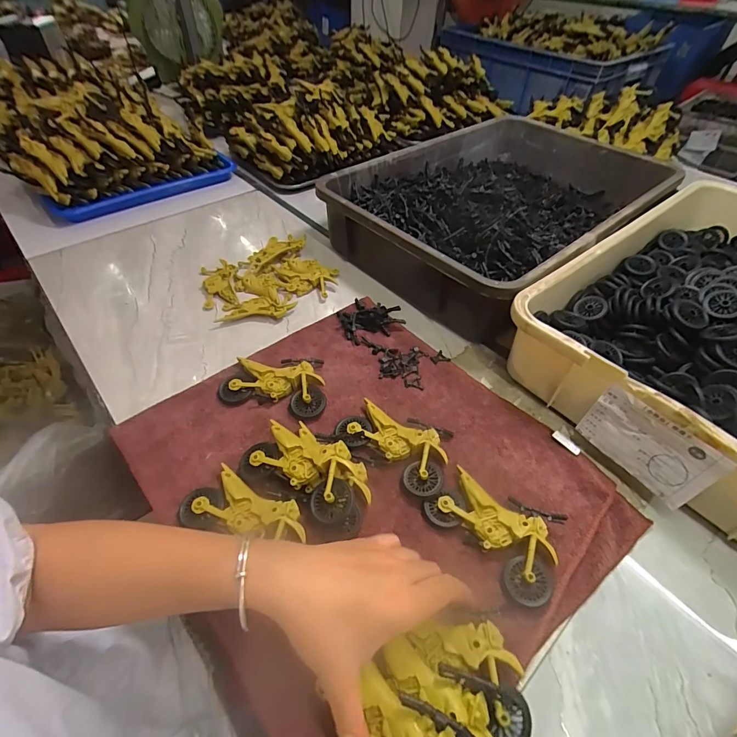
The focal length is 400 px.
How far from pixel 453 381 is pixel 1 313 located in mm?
777

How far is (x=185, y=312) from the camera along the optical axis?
53.4 cm

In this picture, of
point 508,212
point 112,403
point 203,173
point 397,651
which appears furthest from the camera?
point 203,173

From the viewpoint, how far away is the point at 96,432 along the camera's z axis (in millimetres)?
520

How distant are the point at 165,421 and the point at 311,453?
0.170 metres

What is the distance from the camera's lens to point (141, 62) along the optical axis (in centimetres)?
111.0

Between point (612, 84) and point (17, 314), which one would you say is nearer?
point (17, 314)

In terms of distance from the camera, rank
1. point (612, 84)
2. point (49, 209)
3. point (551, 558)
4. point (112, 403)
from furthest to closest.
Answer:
1. point (612, 84)
2. point (49, 209)
3. point (112, 403)
4. point (551, 558)

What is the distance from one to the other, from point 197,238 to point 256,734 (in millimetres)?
659

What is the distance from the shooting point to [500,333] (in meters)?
0.498

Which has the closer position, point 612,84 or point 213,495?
point 213,495

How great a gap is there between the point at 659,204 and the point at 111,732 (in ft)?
2.600

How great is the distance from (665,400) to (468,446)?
0.171m

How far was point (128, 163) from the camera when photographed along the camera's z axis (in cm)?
65.0

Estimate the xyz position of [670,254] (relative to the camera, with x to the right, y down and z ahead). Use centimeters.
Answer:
(41.9, -15.8, 55.4)

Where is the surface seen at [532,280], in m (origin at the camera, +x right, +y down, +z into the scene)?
(0.178, -0.096, 0.433)

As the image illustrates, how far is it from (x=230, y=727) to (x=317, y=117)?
2.906ft

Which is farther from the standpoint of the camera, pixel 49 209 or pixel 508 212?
pixel 49 209

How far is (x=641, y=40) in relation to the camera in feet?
3.216

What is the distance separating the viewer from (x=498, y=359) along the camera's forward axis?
0.494 m

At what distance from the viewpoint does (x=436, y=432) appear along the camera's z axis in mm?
393

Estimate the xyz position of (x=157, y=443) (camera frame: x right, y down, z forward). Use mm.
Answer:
(-209, 74, 394)

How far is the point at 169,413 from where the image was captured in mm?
419
